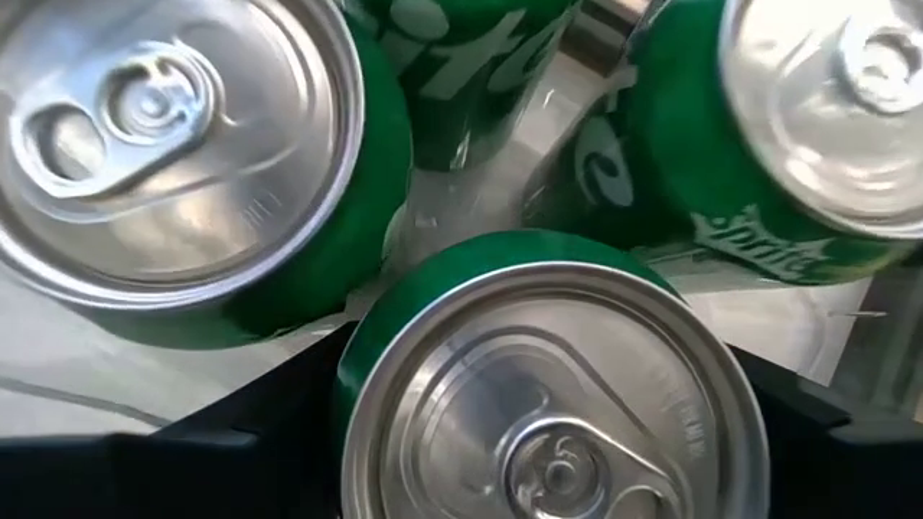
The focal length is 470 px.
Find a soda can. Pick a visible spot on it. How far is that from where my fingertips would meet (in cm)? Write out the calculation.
Where the fingertips would meet: at (514, 340), depth: about 10.9 cm
Soda can: at (542, 395), depth: about 7.0 cm
Ahead = object depth - fingertip depth = 7.0 - 10.9 = -3.9 cm
Right of the fingertips: about 0.1 cm
Down from the fingertips: about 0.2 cm
Distance = sqrt(ahead^2 + right^2 + down^2) = sqrt((-3.9)^2 + 0.1^2 + 0.2^2) = 3.9 cm
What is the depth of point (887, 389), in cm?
20.6
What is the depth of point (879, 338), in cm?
21.2
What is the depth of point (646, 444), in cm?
7.3
